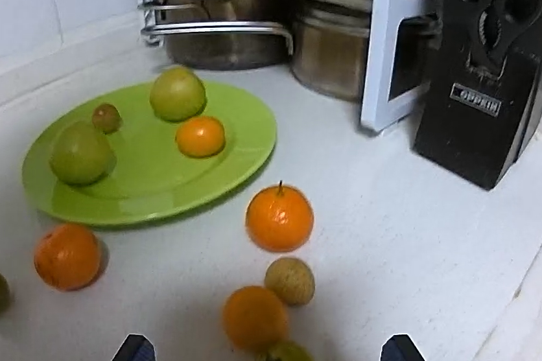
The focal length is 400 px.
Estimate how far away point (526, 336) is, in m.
0.197
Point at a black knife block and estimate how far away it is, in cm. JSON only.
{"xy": [489, 71], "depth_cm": 24.9}
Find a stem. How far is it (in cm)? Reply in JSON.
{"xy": [280, 188], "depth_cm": 23.1}
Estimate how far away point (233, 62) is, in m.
0.453
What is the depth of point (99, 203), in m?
0.266
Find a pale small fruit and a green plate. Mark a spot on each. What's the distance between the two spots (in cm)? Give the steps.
Pale small fruit: at (290, 280), depth ≈ 20.6 cm
Green plate: at (236, 168), depth ≈ 28.1 cm
Gap in the image plane ≈ 7.7 cm
Depth gap = 28.1 - 20.6 = 7.5 cm
Straight-line distance = sqrt(gap in the image plane^2 + depth gap^2) = sqrt(7.7^2 + 7.5^2) = 10.7 cm
